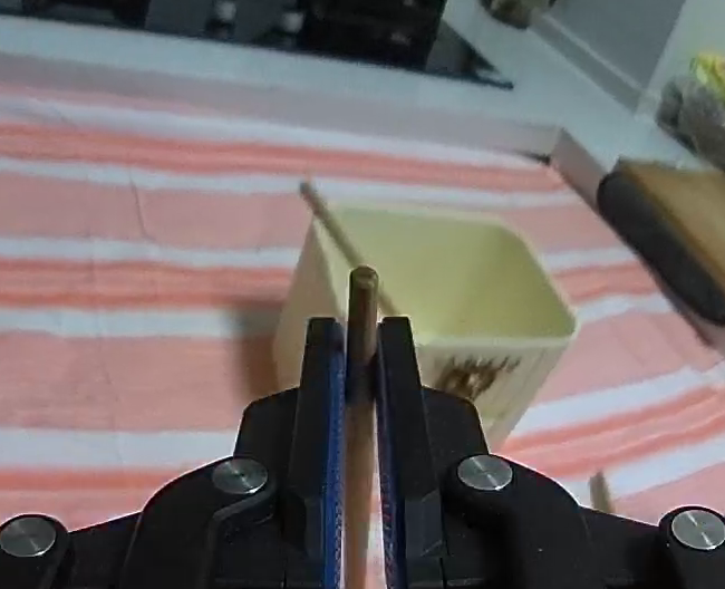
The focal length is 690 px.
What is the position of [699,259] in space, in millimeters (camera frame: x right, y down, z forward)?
(366, -26, 688)

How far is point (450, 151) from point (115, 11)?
453mm

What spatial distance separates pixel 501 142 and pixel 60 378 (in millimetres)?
646

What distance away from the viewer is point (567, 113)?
949 millimetres

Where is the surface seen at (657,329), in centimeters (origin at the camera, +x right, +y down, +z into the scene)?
(30.2, 4.5, 66.7)

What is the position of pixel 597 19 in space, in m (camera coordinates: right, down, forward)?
(0.433, -0.485, 1.129)

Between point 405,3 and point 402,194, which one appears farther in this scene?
point 405,3

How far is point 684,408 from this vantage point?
0.586m

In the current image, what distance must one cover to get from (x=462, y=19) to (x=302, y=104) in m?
0.596

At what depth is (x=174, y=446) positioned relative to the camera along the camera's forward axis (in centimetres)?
41.7

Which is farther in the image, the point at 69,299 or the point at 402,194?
the point at 402,194

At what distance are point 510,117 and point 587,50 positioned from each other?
0.416 meters

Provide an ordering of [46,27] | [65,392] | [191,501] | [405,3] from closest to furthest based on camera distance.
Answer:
[191,501], [65,392], [46,27], [405,3]

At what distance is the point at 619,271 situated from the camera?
0.740 metres

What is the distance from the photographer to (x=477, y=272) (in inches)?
20.53

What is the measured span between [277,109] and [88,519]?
0.509 m

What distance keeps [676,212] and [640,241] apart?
54 mm

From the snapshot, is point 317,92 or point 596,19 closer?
point 317,92

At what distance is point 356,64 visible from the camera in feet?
2.761

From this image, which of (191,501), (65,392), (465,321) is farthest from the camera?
(465,321)

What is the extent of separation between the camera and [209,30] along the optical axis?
788 millimetres

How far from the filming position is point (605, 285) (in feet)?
2.326

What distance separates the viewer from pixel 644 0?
101.8cm
